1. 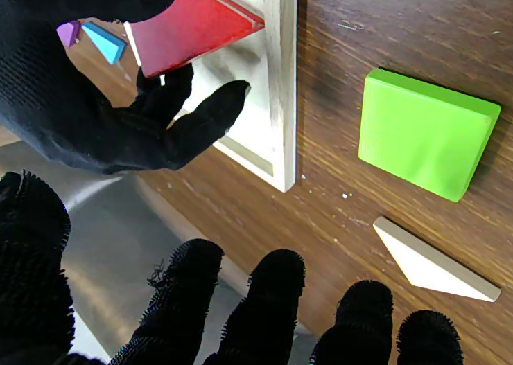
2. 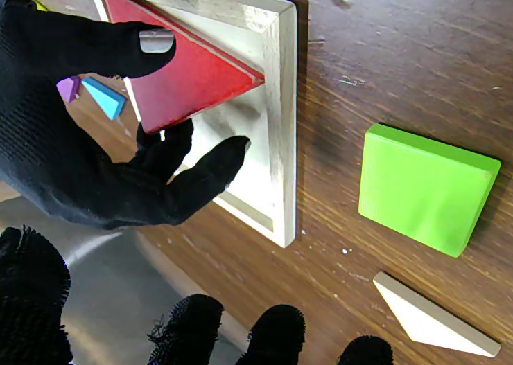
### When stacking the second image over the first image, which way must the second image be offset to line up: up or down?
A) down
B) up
B

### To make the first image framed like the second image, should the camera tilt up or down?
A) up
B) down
A

